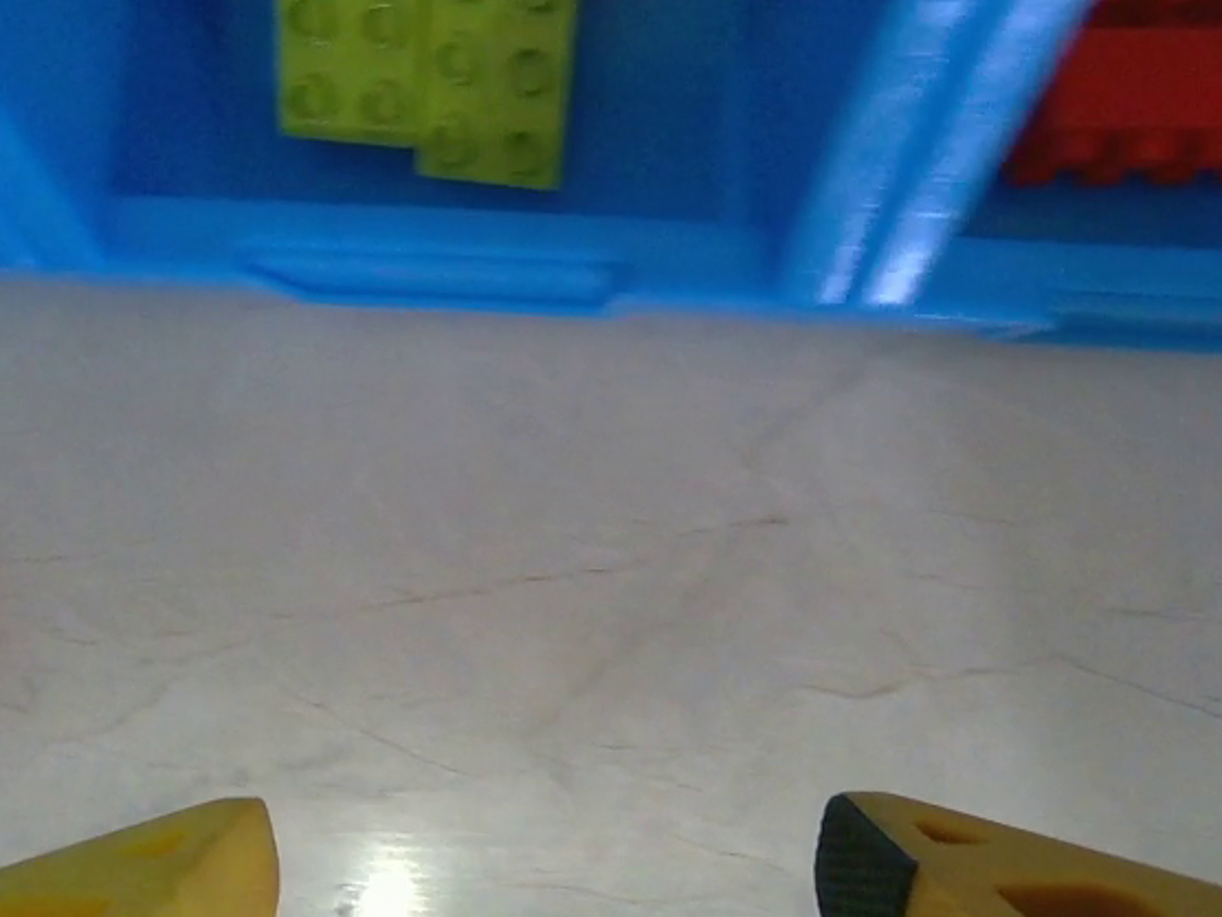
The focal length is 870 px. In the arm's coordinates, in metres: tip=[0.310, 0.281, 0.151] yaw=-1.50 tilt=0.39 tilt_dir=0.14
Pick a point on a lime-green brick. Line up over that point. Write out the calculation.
Lime-green brick: at (497, 40)
Going straight down, the gripper lands at: (560, 614)
Gap right in the image ≈ -0.011 m
Gap up in the image ≈ 0.130 m
Image right, in the arm's axes = (cos(yaw), sin(yaw)) = (cos(-1.50), sin(-1.50)) = (0.071, -0.997)
Image up, in the arm's axes = (-sin(yaw), cos(yaw)) = (0.997, 0.071)
Move = gap right · image right + gap up · image up = -0.011 · (0.071, -0.997) + 0.130 · (0.997, 0.071) = (0.129, 0.020) m
Goal = tip + move = (0.310, 0.281) + (0.129, 0.020) = (0.439, 0.301) m
Length of the move = √(0.129² + 0.020²) = 0.131 m
Already lined up (within 0.02 m)? 0.131 ≥ 0.02, so no
